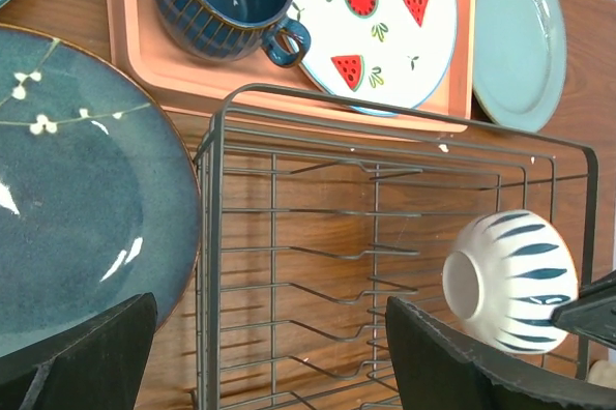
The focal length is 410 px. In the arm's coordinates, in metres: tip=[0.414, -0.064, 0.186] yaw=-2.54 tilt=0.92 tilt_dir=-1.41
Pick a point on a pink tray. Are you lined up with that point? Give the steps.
Pink tray: pixel (186, 85)
Going straight down, the gripper lands at: (209, 278)
Offset right in the image ≈ 0.008 m (as if seen from straight overhead; perspective puts the point's pixel left of the landing spot)
Offset up in the image ≈ 0.118 m
Image right, in the arm's axes = (cos(yaw), sin(yaw)) = (cos(-2.54), sin(-2.54)) = (-0.824, -0.566)
Image up, in the arm's axes = (-sin(yaw), cos(yaw)) = (0.566, -0.824)
Move = offset right × image right + offset up × image up = 0.008 × (-0.824, -0.566) + 0.118 × (0.566, -0.824) = (0.060, -0.102) m
New position = tip + move = (0.414, -0.064) + (0.060, -0.102) = (0.474, -0.166) m
Length of the move = √(0.060² + (-0.102)²) = 0.118 m
Lined up (within 0.02 m)? 0.118 ≥ 0.02, so no
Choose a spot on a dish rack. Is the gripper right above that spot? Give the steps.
Dish rack: pixel (322, 226)
Going straight down, the gripper lands at: (209, 278)
Offset right in the image ≈ 0.144 m
Offset up in the image ≈ 0.025 m
Image right, in the arm's axes = (cos(yaw), sin(yaw)) = (cos(-2.54), sin(-2.54)) = (-0.824, -0.566)
Image up, in the arm's axes = (-sin(yaw), cos(yaw)) = (0.566, -0.824)
Move = offset right × image right + offset up × image up = 0.144 × (-0.824, -0.566) + 0.025 × (0.566, -0.824) = (-0.105, -0.102) m
New position = tip + move = (0.414, -0.064) + (-0.105, -0.102) = (0.309, -0.166) m
Length of the move = √((-0.105)² + (-0.102)²) = 0.146 m
Lined up (within 0.02 m)? 0.146 ≥ 0.02, so no
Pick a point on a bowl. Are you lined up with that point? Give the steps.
Bowl: pixel (508, 267)
Going straight down, the gripper lands at: (209, 278)
Offset right in the image ≈ 0.201 m
Offset up in the image ≈ -0.002 m
Image right, in the arm's axes = (cos(yaw), sin(yaw)) = (cos(-2.54), sin(-2.54)) = (-0.824, -0.566)
Image up, in the arm's axes = (-sin(yaw), cos(yaw)) = (0.566, -0.824)
Move = offset right × image right + offset up × image up = 0.201 × (-0.824, -0.566) + (-0.002) × (0.566, -0.824) = (-0.167, -0.112) m
New position = tip + move = (0.414, -0.064) + (-0.167, -0.112) = (0.247, -0.176) m
Length of the move = √((-0.167)² + (-0.112)²) = 0.201 m
Lined up (within 0.02 m)? 0.201 ≥ 0.02, so no
